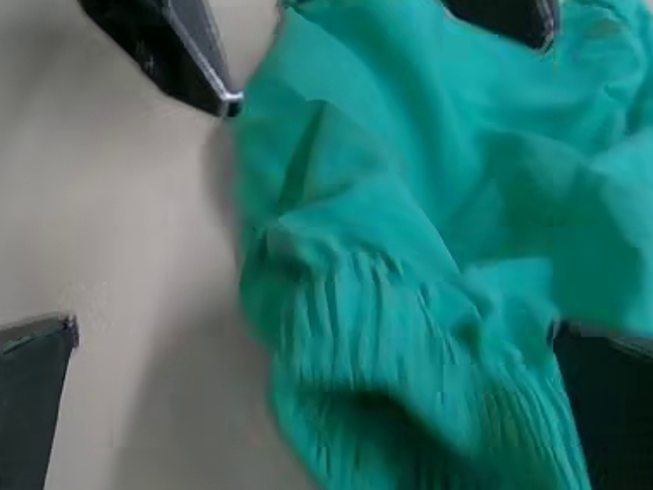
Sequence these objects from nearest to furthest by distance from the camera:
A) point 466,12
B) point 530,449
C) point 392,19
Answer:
1. point 530,449
2. point 466,12
3. point 392,19

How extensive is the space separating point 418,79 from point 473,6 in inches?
3.50

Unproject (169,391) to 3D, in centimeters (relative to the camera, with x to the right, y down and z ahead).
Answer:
(-4.0, 3.7, 16.8)

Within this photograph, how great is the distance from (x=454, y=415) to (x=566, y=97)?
20.7 cm

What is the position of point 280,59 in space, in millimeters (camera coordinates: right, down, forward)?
(-17, -67, 249)

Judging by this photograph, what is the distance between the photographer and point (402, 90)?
0.26 meters

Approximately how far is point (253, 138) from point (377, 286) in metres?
0.11

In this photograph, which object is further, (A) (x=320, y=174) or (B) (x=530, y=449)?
(A) (x=320, y=174)

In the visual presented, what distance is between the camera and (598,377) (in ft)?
0.29

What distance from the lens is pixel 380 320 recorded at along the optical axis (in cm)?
12.2

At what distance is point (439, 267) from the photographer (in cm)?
14.7

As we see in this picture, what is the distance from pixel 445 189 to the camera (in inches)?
9.14

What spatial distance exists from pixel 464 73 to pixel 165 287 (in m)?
0.16

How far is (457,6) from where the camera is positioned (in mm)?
173

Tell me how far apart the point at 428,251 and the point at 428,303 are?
2.0cm

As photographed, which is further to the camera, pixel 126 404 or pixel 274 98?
pixel 274 98

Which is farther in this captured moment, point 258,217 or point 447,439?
point 258,217

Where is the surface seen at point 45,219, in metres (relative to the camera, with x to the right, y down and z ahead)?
(-0.085, -0.008, 0.200)

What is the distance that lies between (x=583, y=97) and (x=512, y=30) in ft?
0.47

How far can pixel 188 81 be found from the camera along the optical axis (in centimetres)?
13.4

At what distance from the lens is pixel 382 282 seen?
0.412 ft

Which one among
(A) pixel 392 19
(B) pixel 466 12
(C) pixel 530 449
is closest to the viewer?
(C) pixel 530 449

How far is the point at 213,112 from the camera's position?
13.2cm
